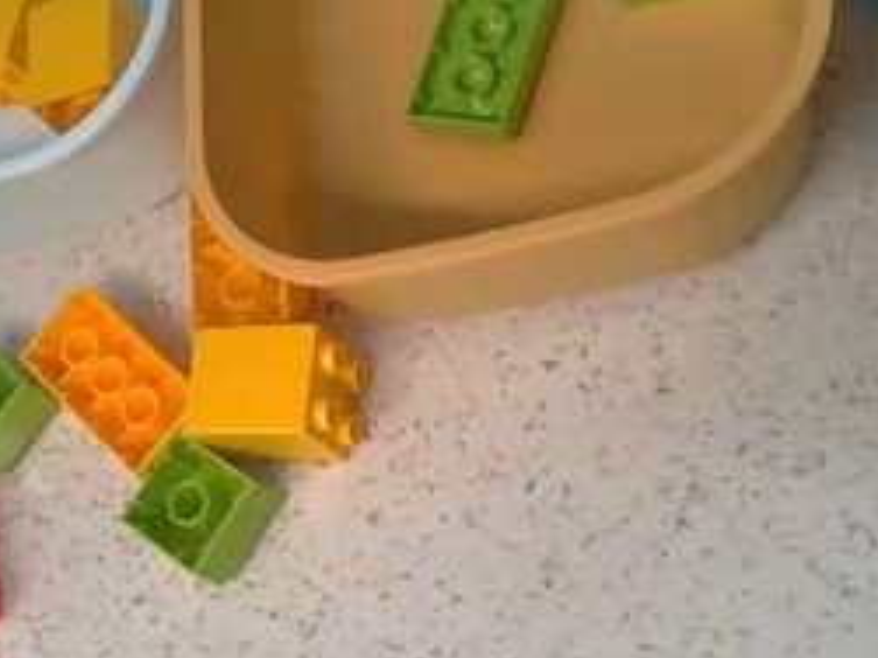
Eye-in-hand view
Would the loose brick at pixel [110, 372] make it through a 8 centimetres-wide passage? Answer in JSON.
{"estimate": true}
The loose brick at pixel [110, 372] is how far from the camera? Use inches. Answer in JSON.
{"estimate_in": 16.5}
